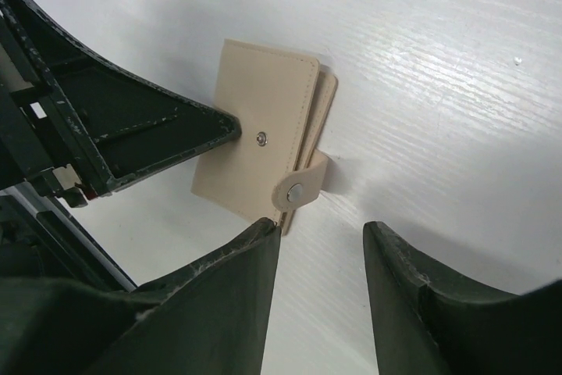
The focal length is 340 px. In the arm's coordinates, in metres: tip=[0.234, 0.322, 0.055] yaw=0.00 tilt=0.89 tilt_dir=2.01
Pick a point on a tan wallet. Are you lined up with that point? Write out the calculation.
Tan wallet: at (260, 175)
Spot straight below the gripper: (360, 211)
Offset right in the picture ≈ -0.063 m
Offset up in the picture ≈ 0.019 m
Picture right, in the arm's axes = (cos(yaw), sin(yaw)) = (cos(0.00), sin(0.00)) = (1.000, 0.000)
Picture up, in the arm's axes = (-sin(yaw), cos(yaw)) = (0.000, 1.000)
Move = offset right · picture right + offset up · picture up = -0.063 · (1.000, 0.000) + 0.019 · (0.000, 1.000) = (-0.063, 0.019) m
Target = tip + move = (0.234, 0.322) + (-0.063, 0.019) = (0.171, 0.341) m
Distance to move = √((-0.063)² + 0.019²) = 0.066 m
Lined up (within 0.02 m)? 0.066 ≥ 0.02, so no
